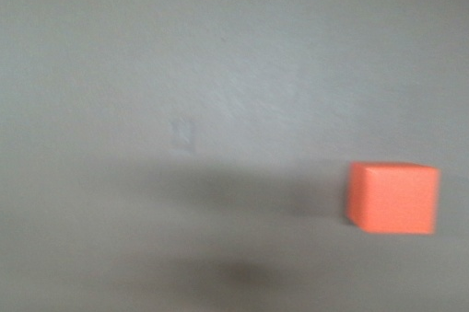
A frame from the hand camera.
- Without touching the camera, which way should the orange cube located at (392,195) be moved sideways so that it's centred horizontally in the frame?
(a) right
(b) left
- b
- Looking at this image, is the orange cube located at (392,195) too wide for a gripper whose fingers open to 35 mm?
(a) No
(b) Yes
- b
